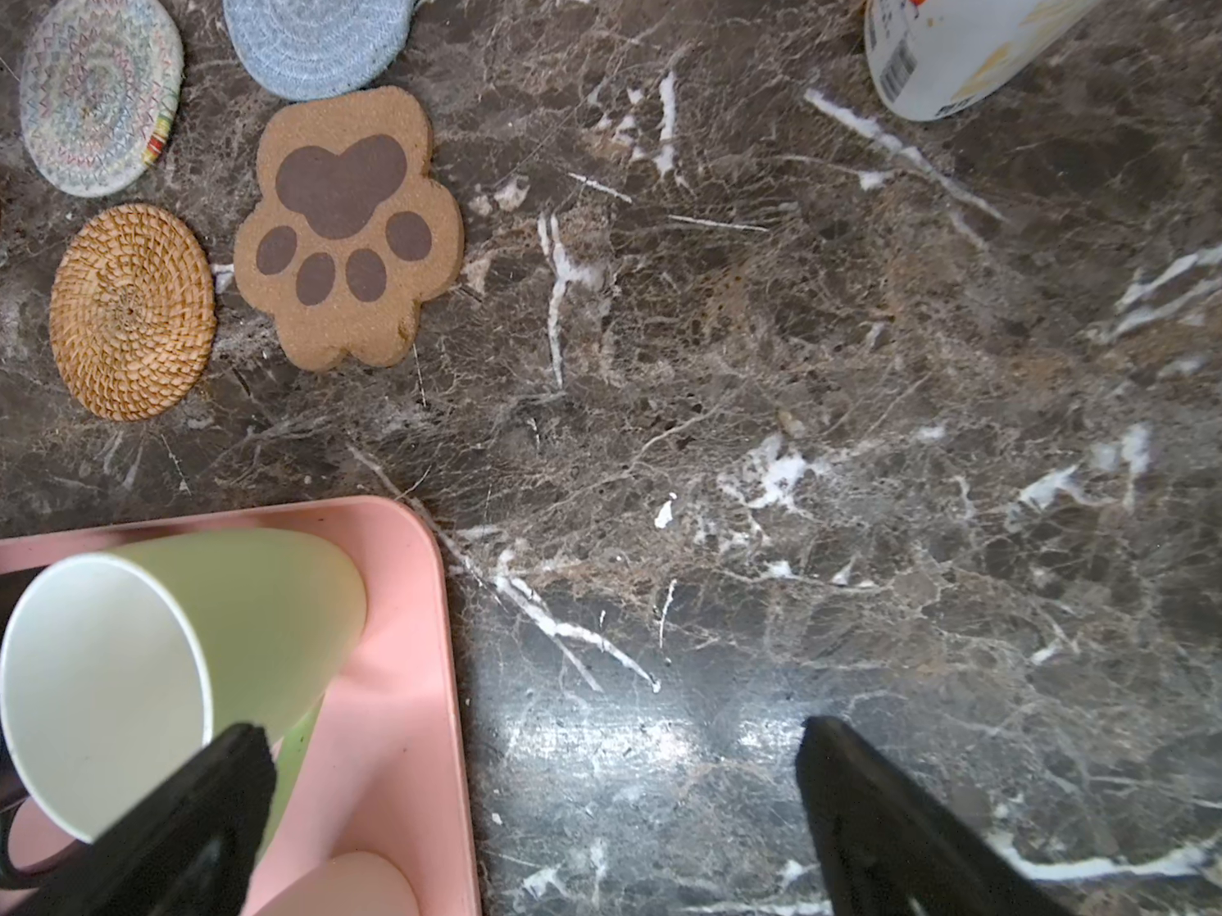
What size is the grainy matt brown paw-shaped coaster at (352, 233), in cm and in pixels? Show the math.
True size ≈ 12.0 cm
Opposite edges: (322, 101), (369, 364)
Size in the image = √((369 − 322)² + (364 − 101)²) = 267 px
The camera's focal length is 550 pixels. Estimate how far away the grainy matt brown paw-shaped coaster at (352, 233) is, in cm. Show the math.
Depth = focal length × true size ÷ size in the image = 550 × 12.0 ÷ 267 = 24.7 cm
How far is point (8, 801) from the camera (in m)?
0.19
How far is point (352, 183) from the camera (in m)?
0.26
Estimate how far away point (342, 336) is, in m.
0.26
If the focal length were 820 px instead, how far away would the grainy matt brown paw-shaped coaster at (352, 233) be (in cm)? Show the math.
Depth = focal length × true size ÷ size in the image = 820 × 12.0 ÷ 267 = 36.9 cm
